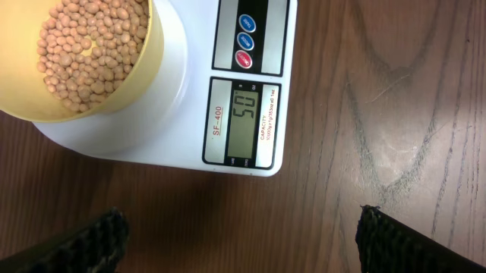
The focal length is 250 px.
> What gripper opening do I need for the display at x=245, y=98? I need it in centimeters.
2.0 centimeters.
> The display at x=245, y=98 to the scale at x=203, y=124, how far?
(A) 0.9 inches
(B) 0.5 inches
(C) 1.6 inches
(C) 1.6 inches
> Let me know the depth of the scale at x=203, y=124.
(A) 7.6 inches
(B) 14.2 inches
(A) 7.6 inches
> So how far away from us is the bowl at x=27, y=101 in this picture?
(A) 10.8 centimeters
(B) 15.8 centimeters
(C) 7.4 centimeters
(B) 15.8 centimeters
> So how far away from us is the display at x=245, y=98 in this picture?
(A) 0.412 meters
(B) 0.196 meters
(B) 0.196 meters
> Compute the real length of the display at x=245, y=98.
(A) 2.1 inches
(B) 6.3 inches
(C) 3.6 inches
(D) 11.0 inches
(A) 2.1 inches
